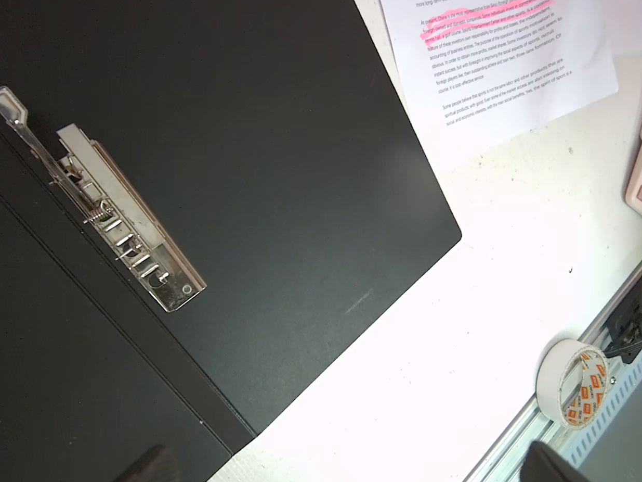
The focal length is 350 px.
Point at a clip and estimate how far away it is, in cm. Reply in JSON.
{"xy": [123, 200], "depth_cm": 18.9}
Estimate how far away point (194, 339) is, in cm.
23.2
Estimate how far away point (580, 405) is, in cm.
40.3
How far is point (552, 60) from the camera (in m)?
0.351
